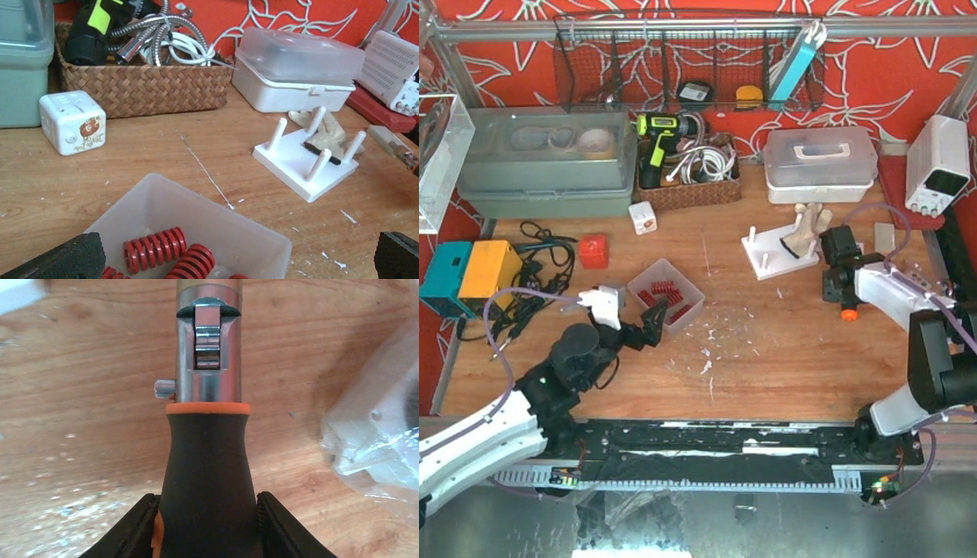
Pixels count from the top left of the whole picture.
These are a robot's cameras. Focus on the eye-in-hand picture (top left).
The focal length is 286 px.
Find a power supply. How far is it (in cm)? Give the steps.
Position in the image: (407, 74)
Edges: (385, 103), (415, 44)
Size in the image = √((415 − 385)² + (103 − 44)²) = 66 px
Physical size ≈ 14.6 cm
Distance = focal length × physical size ÷ size in the image = 286 × 14.6 ÷ 66 = 63.3 cm
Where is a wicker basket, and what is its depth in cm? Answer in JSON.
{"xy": [144, 84], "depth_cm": 41.6}
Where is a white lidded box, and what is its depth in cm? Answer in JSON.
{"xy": [301, 70], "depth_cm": 55.6}
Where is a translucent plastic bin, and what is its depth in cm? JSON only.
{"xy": [239, 220], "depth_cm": 25.3}
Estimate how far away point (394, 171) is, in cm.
54.2
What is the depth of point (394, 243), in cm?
8.3
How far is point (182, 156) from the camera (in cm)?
40.9
